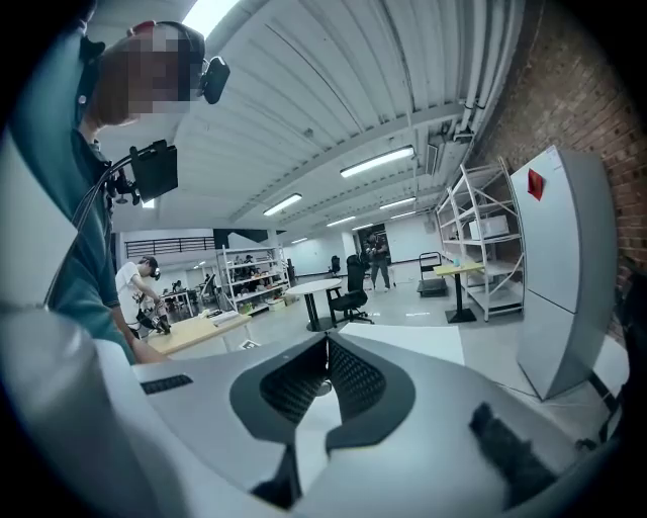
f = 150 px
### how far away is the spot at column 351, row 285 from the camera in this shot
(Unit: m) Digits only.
2.466

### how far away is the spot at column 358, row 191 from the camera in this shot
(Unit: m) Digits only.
3.800

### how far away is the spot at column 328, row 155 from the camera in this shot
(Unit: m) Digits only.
2.136

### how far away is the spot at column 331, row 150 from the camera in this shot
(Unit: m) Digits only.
2.092

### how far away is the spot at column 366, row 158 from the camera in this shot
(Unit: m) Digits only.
2.522

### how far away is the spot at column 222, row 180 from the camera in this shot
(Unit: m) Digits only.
2.194

